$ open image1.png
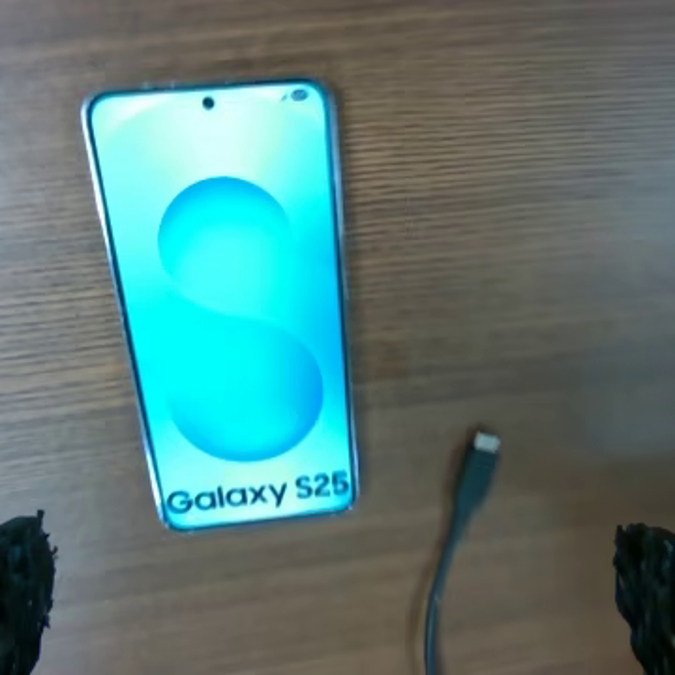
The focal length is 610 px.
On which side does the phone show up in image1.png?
Left.
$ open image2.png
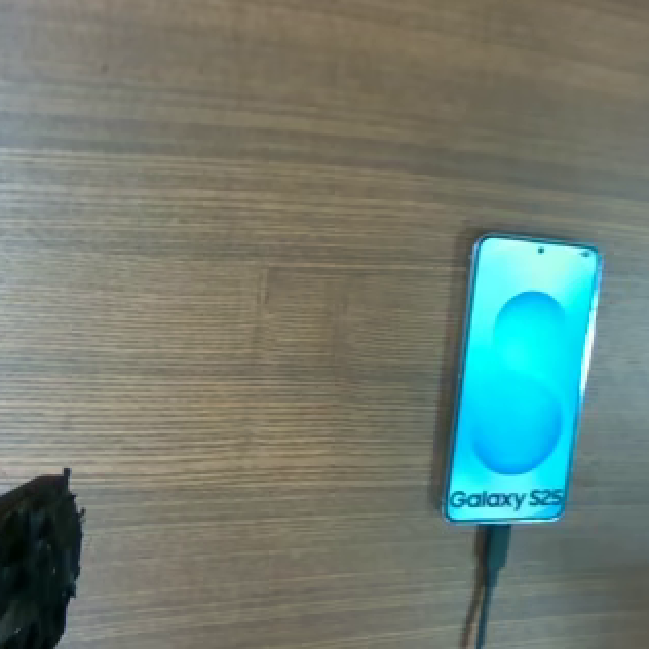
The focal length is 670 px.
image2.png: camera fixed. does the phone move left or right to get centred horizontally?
Left.
